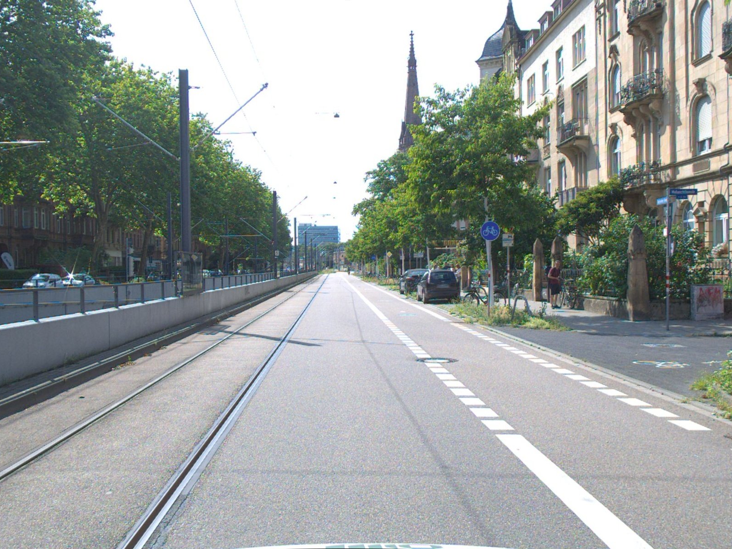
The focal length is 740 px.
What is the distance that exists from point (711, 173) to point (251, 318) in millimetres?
18157

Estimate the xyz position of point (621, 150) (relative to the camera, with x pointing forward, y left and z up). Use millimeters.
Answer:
(37612, -12851, 5975)

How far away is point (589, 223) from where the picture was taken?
119 feet

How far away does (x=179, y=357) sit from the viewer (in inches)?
524

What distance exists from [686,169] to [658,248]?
998 centimetres

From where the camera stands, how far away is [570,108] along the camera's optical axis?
1780 inches

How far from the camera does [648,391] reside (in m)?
9.78

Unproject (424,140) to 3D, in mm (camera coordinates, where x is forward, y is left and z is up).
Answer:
(25851, -2048, 4449)

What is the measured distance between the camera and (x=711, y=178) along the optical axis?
2867cm

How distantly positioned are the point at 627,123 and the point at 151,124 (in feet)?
122

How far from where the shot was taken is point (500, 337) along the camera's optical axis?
692 inches

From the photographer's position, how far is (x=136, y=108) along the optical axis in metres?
56.1

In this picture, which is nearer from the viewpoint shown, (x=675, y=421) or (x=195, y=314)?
(x=675, y=421)

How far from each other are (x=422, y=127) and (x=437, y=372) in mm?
14727

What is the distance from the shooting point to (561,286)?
2725cm

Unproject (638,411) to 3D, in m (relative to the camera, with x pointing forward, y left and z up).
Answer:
(8.38, -3.05, -1.46)

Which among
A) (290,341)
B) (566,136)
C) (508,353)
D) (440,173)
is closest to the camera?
(508,353)

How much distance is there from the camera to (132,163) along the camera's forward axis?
5525 cm

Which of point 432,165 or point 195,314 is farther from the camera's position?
point 432,165

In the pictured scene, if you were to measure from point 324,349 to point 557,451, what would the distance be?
8.60 m

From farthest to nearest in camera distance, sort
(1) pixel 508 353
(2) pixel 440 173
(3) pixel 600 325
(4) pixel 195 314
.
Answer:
(2) pixel 440 173, (4) pixel 195 314, (3) pixel 600 325, (1) pixel 508 353

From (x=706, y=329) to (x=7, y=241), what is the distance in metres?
68.9

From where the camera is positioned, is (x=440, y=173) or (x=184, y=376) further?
(x=440, y=173)
